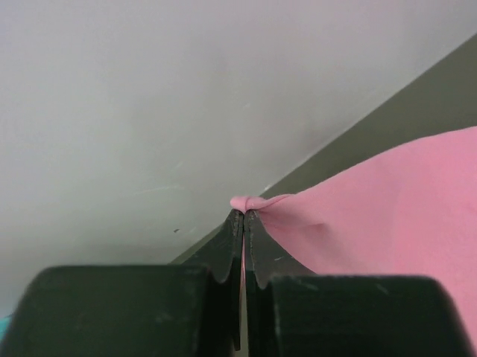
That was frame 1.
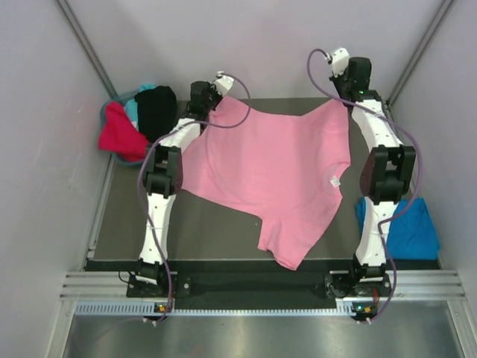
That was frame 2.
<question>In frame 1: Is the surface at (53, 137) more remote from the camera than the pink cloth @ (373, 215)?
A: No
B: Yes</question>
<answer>A</answer>
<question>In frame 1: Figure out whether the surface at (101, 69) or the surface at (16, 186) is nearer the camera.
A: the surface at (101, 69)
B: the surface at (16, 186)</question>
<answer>A</answer>
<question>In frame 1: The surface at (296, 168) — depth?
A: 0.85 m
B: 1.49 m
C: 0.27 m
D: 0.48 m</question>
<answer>C</answer>
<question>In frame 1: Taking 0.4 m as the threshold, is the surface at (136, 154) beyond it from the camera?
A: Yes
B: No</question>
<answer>B</answer>
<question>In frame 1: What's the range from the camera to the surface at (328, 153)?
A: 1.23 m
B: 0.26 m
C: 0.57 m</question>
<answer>B</answer>
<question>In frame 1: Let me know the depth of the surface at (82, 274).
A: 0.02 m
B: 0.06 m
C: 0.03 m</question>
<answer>C</answer>
